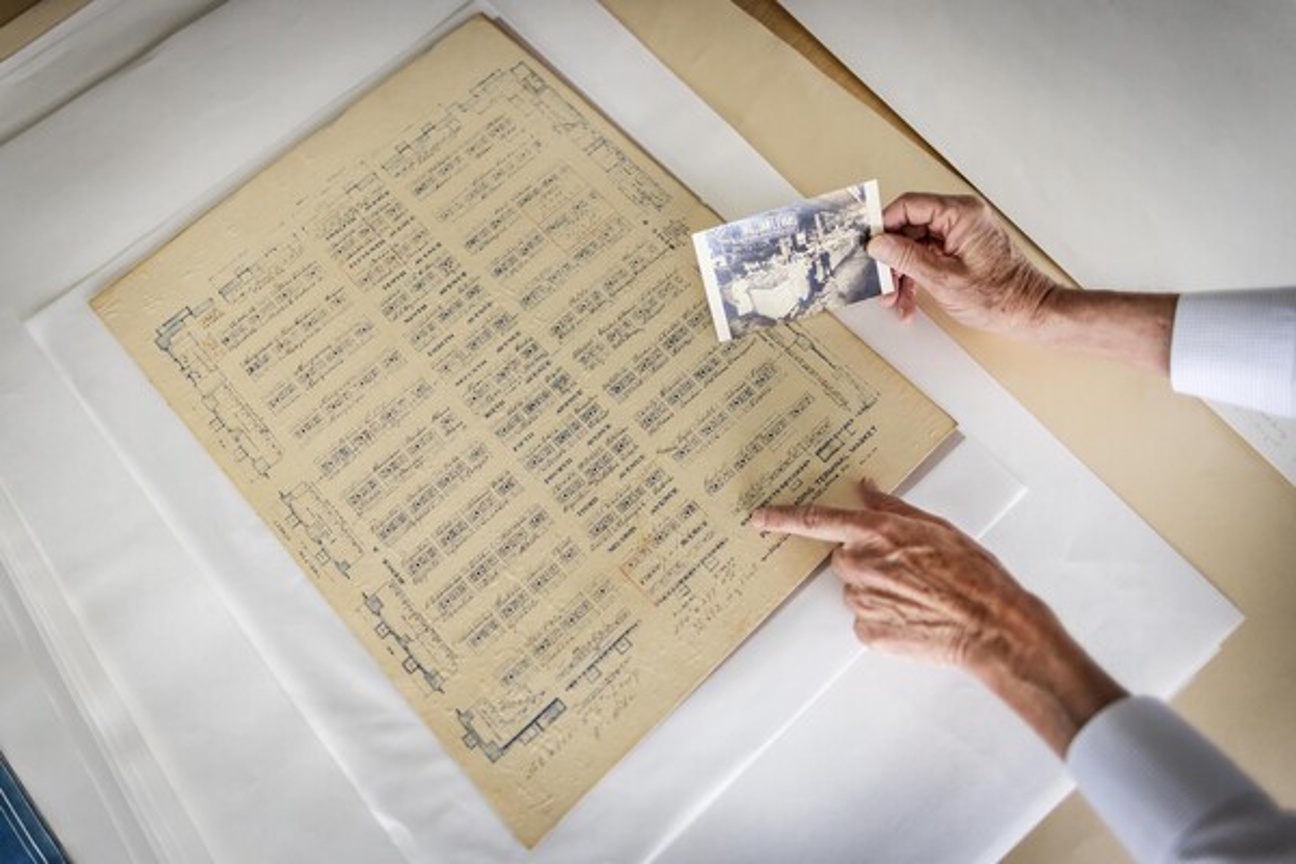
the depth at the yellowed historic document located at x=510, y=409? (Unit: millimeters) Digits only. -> 906
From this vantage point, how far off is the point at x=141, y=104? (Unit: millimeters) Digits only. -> 961
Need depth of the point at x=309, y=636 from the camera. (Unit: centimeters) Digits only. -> 86.6
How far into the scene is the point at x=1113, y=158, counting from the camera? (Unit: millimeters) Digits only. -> 971
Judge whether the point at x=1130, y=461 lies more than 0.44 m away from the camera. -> yes
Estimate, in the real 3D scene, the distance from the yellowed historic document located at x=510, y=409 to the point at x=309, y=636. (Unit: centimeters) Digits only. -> 20.2
